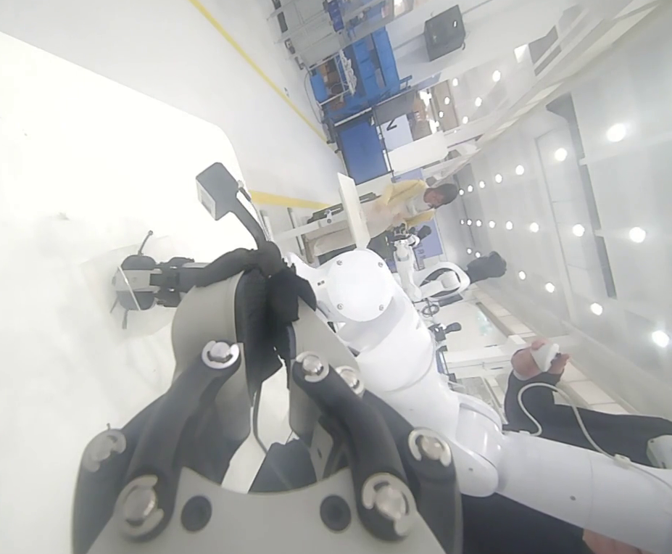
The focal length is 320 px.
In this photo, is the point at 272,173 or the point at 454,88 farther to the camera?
the point at 454,88

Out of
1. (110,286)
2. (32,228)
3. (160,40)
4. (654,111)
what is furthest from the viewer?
(654,111)

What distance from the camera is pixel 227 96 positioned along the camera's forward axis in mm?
2536

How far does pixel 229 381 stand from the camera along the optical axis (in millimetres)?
85

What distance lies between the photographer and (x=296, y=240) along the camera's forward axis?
3091mm

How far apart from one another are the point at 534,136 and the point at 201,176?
6959mm

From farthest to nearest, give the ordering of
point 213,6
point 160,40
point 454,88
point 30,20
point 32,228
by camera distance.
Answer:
point 454,88
point 213,6
point 160,40
point 30,20
point 32,228

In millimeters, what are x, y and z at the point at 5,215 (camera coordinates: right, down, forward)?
(-281, -53, 226)

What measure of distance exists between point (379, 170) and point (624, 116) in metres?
2.99

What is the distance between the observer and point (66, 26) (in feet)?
3.84

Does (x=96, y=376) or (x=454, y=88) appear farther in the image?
(x=454, y=88)

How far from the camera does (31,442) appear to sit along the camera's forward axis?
0.667 feet

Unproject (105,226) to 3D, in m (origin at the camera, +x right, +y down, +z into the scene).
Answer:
(-0.261, -0.057, 0.322)

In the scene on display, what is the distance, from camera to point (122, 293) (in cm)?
30.3

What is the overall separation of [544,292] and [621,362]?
143.6cm

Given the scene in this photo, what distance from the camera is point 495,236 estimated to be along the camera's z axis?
22.828 ft

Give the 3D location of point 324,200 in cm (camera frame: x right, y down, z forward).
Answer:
(-22.7, -110.5, 474.1)

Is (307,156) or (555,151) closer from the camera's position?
(307,156)

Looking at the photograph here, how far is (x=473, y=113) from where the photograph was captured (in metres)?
6.60

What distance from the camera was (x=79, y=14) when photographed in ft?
4.13

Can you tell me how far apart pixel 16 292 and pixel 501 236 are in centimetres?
747.5

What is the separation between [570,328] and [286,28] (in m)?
6.43

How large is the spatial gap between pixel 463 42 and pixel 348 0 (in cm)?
172.6
